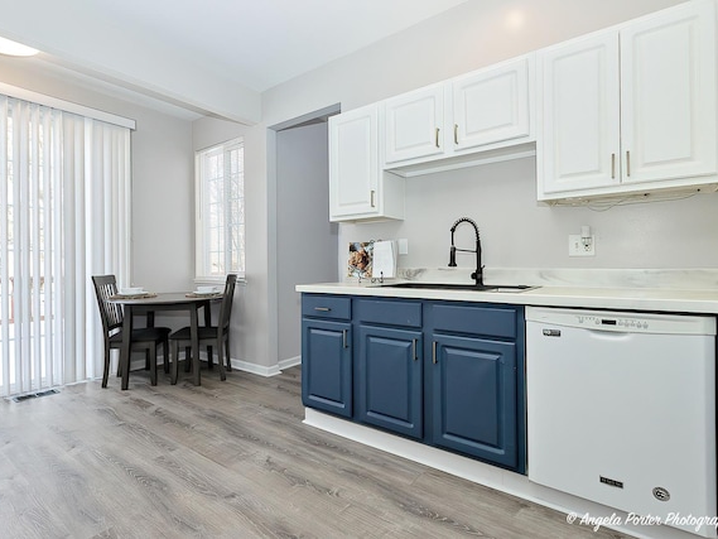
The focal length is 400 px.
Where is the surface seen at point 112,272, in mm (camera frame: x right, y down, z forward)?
(-2474, 25, 3944)

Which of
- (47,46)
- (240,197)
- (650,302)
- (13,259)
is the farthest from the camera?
(240,197)

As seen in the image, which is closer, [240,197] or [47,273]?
[47,273]

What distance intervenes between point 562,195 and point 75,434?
3.24 m

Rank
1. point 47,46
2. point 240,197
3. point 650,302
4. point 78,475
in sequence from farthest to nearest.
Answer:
point 240,197
point 47,46
point 78,475
point 650,302

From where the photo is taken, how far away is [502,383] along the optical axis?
6.29 feet

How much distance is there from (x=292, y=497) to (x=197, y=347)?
2.14 metres

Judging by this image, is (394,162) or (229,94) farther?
(229,94)

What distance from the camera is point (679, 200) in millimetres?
2009

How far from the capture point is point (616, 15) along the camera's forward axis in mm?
2137

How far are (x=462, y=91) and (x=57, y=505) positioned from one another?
2937mm

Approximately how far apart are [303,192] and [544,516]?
11.4ft

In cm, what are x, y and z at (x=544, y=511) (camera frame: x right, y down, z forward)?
(82, 108, 181)

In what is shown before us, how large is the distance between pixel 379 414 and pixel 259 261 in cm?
219

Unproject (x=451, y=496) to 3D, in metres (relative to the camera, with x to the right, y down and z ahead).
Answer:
(0.43, 1.08, 1.91)

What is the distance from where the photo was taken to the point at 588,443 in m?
1.70

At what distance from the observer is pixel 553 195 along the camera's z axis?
2.07 m

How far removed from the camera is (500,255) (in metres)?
2.51

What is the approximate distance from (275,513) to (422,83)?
2706 millimetres

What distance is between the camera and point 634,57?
1.84 m

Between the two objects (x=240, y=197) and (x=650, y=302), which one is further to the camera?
(x=240, y=197)

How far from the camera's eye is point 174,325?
14.6 feet

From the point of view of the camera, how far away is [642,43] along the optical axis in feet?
5.97
